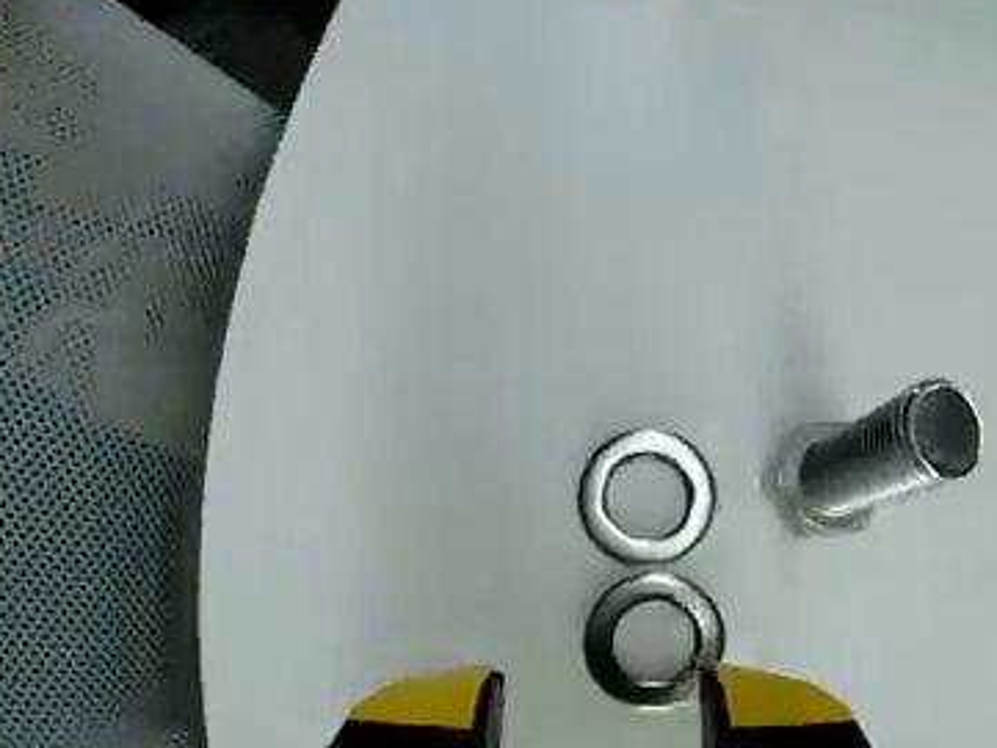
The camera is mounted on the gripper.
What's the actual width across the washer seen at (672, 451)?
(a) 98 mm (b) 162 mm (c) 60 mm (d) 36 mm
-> (d)
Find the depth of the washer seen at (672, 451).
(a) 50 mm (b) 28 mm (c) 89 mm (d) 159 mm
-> (d)
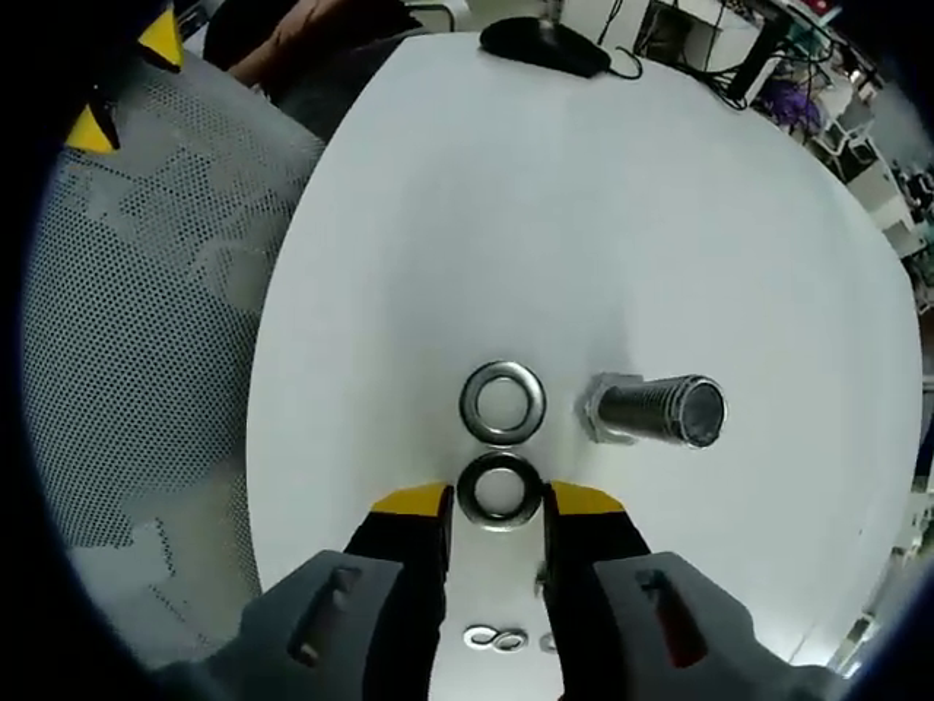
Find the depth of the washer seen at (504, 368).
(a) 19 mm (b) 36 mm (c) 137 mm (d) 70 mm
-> (c)
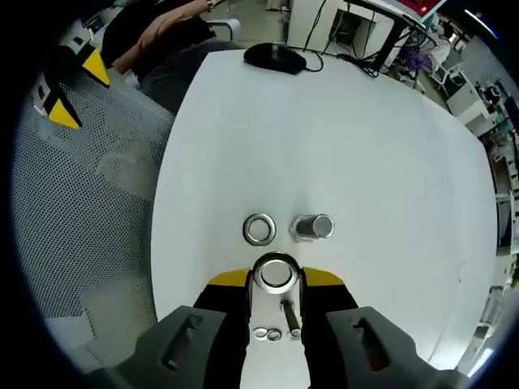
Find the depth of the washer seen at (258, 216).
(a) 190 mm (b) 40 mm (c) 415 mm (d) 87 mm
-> (a)
